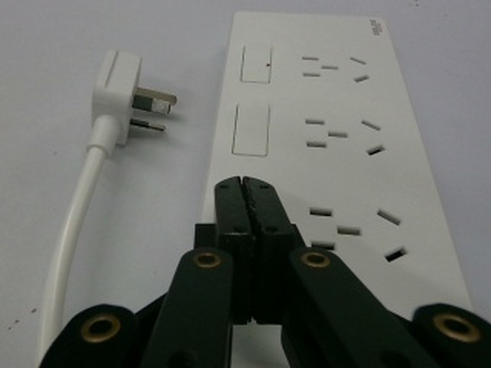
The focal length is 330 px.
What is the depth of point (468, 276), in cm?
12.8
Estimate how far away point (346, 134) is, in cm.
13.7
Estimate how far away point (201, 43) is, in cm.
21.5
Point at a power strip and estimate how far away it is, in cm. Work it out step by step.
Pixel: (318, 131)
Edges: (212, 158), (429, 169)
Size in pixels = √((429 - 212)² + (169 - 158)²) = 217 px
True size ≈ 8.3 cm
Depth = focal length · true size / size in pixels = 330 · 8.3 / 217 = 12.6 cm
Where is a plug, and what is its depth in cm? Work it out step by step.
Pixel: (118, 95)
Edges: (95, 86), (160, 113)
Size in pixels = √((160 - 95)² + (113 - 86)²) = 70 px
True size ≈ 3.2 cm
Depth = focal length · true size / size in pixels = 330 · 3.2 / 70 = 15.1 cm
